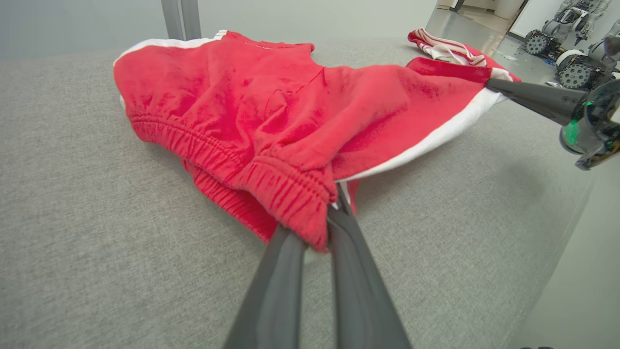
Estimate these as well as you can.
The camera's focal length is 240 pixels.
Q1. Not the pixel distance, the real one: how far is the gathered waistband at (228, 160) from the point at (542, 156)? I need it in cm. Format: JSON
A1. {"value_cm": 39.8}

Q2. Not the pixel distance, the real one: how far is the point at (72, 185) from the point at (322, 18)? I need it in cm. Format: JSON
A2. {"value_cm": 79.6}

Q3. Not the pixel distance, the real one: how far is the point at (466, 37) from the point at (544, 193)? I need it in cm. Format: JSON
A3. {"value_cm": 320.5}

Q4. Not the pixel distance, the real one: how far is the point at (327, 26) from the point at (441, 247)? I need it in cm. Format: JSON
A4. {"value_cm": 79.6}

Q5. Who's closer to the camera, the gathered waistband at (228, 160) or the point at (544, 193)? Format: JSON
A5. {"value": "gathered waistband at (228, 160)"}

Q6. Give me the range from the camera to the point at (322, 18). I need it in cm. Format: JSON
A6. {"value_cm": 74.5}

